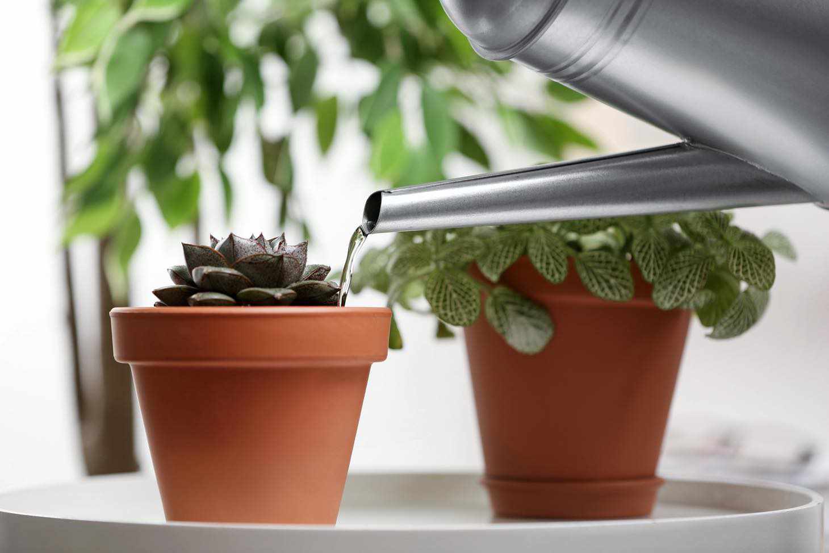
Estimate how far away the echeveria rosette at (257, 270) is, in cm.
78.2
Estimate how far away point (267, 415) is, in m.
0.766
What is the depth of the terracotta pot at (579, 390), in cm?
87.2
